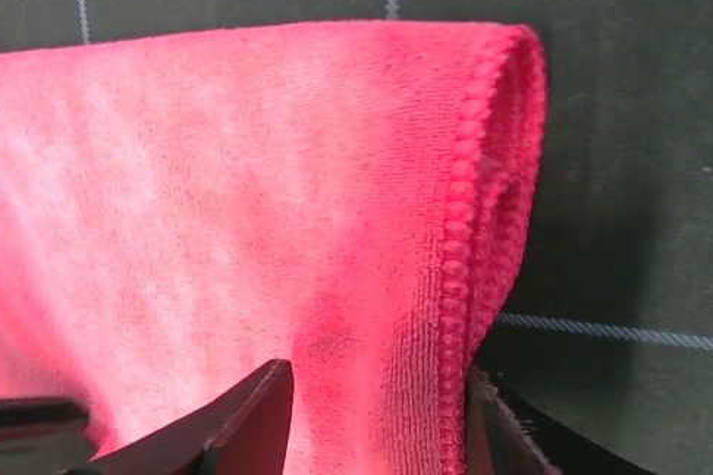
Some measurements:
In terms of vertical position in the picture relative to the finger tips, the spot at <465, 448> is further down.
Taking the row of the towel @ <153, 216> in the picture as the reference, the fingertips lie below it.
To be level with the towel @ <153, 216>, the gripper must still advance 4cm.
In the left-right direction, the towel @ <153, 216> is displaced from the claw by 6cm left.
